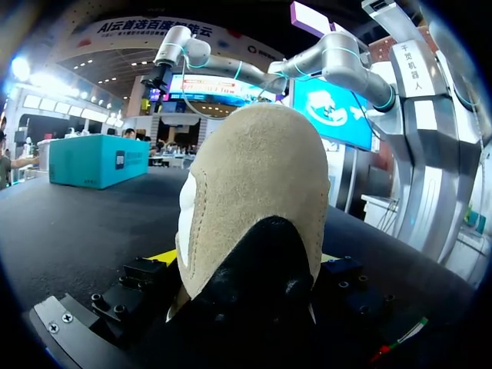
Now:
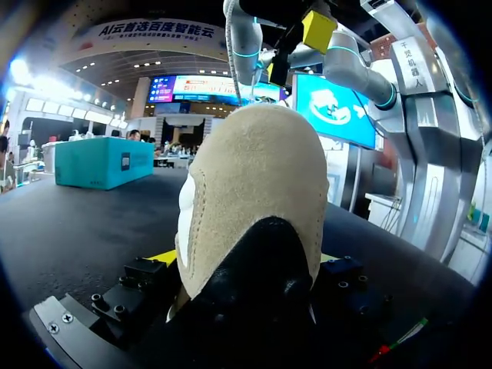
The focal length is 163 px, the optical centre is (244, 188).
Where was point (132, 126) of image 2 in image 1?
[128, 125]
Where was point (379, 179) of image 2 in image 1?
[375, 181]
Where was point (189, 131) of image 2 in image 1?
[184, 131]
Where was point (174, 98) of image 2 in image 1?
[171, 97]
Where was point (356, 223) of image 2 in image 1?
[354, 223]
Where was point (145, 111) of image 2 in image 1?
[141, 110]
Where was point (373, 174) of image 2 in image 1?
[369, 175]
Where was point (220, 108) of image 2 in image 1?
[216, 108]
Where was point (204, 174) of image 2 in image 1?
[206, 174]
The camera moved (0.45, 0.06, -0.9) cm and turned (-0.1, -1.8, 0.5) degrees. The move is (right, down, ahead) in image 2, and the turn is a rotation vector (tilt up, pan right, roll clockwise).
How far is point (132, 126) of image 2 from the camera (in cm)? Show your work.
In image 1: (128, 125)
Lens distortion: too large to triangulate
Estimated depth ≈ 524.3 cm
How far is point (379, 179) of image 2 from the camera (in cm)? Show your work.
In image 1: (375, 181)
Lens distortion: too large to triangulate
Estimated depth ≈ 150.0 cm
